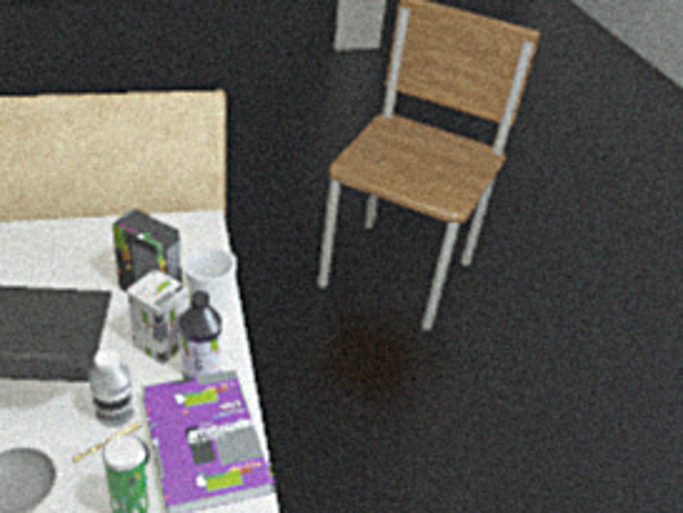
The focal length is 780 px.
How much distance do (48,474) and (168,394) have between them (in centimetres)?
20.9

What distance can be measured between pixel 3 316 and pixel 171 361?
0.981 feet

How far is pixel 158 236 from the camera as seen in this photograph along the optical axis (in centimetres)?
126.9

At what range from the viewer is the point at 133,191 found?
1579mm

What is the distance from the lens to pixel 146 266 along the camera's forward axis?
1295 millimetres

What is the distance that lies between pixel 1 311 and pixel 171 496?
0.487 metres

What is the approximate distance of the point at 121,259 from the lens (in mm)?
1321

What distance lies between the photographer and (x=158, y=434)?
43.87 inches

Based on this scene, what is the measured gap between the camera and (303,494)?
2014mm

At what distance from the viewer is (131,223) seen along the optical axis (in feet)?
4.218

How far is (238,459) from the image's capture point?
43.22 inches

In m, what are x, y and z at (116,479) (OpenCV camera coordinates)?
(-0.289, 0.283, 0.959)

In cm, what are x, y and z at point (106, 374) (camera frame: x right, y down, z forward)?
(-34.0, 16.9, 108.9)
